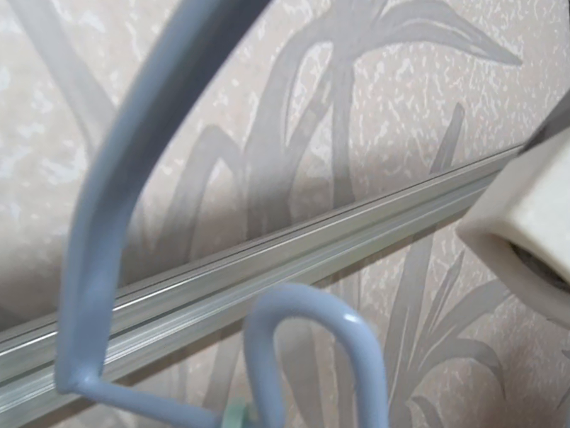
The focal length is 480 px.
Between the spot at 144,160 and the spot at 173,344, the nearer to the camera turns out to be the spot at 144,160.
The distance from the spot at 496,266 to the spot at 173,344 is 6.5 inches.
As the crow flies, the spot at 144,160 to the spot at 303,96 is 10.3 inches.
As for the spot at 118,76 and the spot at 568,231, the farther away is the spot at 118,76.
